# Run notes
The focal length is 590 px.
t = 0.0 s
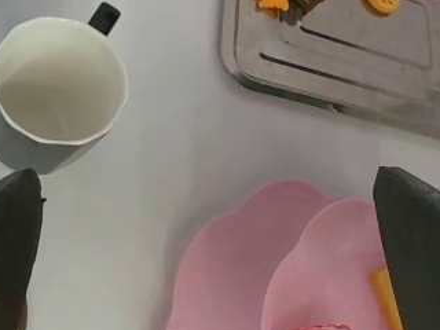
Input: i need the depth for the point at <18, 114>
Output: I'd say 17.2 inches.
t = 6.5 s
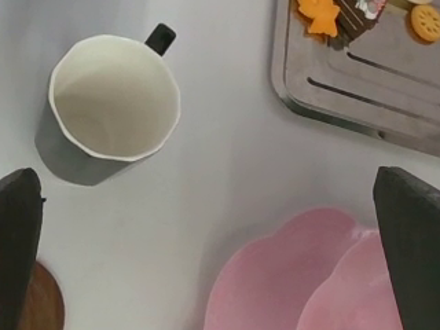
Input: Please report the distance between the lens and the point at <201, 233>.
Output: About 19.2 inches from the camera.
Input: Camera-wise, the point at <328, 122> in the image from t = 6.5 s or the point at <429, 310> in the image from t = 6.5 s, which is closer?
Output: That's the point at <429, 310> in the image from t = 6.5 s.
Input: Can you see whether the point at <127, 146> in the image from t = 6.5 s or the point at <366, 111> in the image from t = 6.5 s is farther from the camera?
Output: The point at <366, 111> in the image from t = 6.5 s, I'd say.
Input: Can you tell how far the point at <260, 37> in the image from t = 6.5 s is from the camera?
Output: It's about 22.1 inches away.
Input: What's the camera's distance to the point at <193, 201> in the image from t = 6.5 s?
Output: Somewhere near 19.4 inches.
